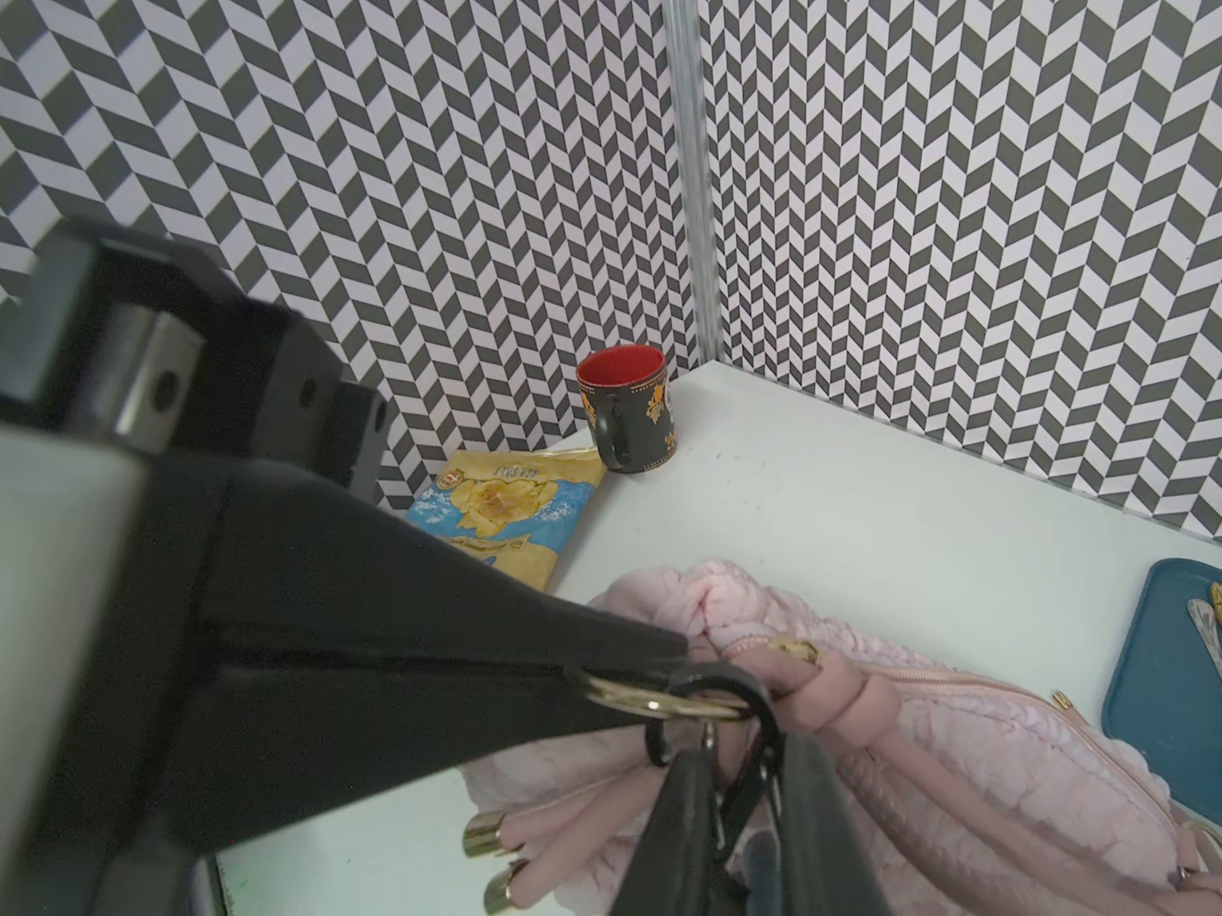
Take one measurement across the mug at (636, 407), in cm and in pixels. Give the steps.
True span: about 8.9 cm
Endpoints: (588, 414), (668, 404)
Span in the image = sqrt((668 - 588)^2 + (414 - 404)^2) = 81 px
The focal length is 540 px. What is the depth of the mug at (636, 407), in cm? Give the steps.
Depth = focal length * true span / span in the image = 540 * 8.9 / 81 = 59.3 cm
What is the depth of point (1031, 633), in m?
0.425
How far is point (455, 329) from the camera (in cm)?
58.6
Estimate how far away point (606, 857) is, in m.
0.136
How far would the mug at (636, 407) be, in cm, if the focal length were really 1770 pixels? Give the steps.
Depth = focal length * true span / span in the image = 1770 * 8.9 / 81 = 194.5 cm
